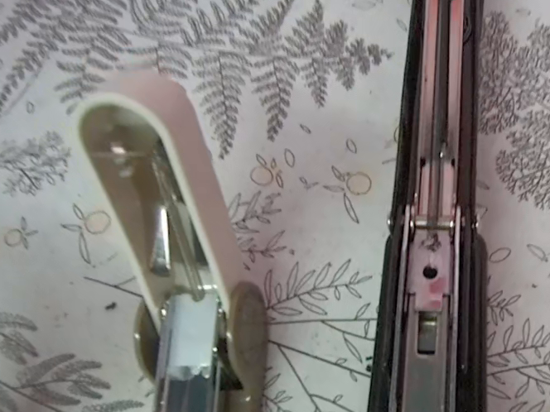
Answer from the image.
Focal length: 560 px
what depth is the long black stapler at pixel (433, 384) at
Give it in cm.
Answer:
12.8
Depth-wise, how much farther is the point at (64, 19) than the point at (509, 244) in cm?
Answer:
9.8
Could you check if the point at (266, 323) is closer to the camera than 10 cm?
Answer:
No
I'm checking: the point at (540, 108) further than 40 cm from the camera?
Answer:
No
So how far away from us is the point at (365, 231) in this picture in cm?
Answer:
18.4
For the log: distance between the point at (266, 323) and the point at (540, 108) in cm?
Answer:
11.6
